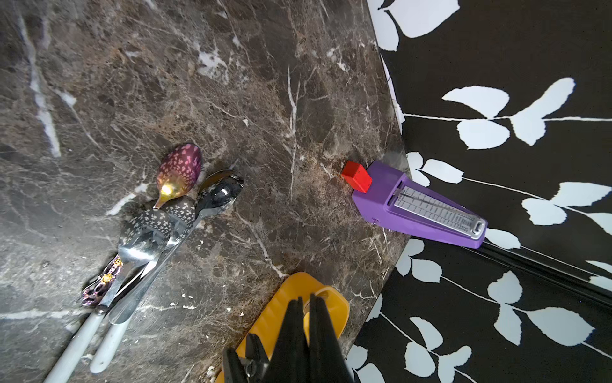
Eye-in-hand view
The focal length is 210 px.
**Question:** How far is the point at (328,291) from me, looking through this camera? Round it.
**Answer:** ~14 inches

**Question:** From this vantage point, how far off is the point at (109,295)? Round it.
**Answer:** ~8 inches

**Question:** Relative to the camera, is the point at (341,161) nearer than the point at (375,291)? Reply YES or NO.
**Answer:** YES

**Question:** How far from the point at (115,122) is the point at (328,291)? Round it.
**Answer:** ~13 inches

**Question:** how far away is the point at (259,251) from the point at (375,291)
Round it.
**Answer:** ~19 inches

